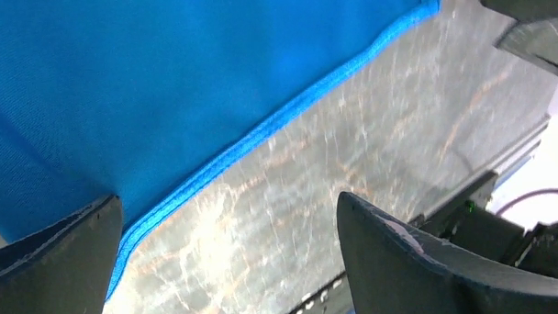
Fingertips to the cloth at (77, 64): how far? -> 70 mm from the fingertips.
